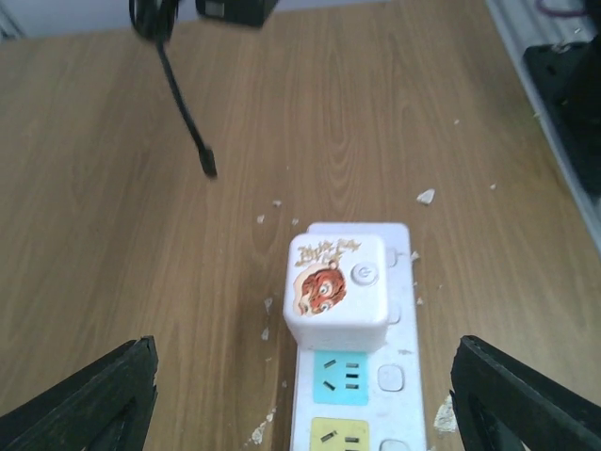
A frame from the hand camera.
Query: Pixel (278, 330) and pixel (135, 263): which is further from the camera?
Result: pixel (135, 263)
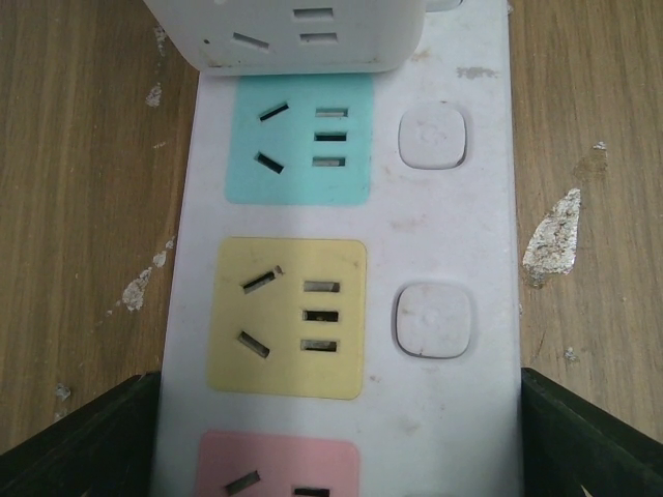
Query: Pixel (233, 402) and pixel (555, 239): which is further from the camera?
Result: pixel (555, 239)
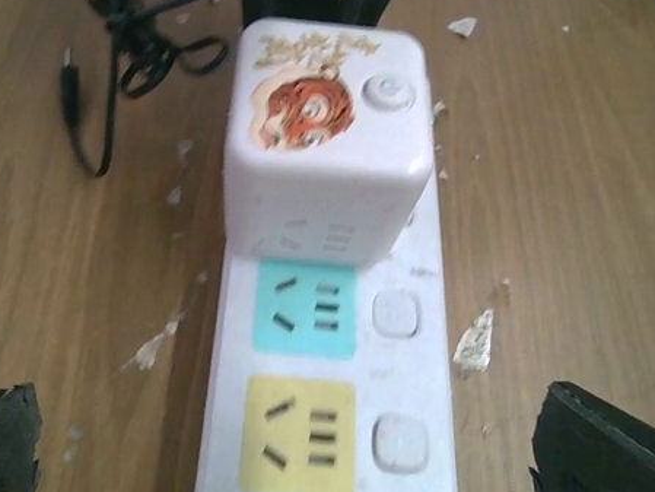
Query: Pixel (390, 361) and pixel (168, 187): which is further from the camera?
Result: pixel (168, 187)
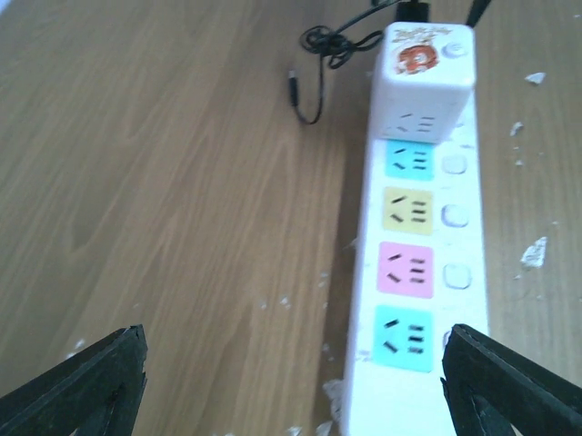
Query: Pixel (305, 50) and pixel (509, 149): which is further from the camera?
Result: pixel (305, 50)
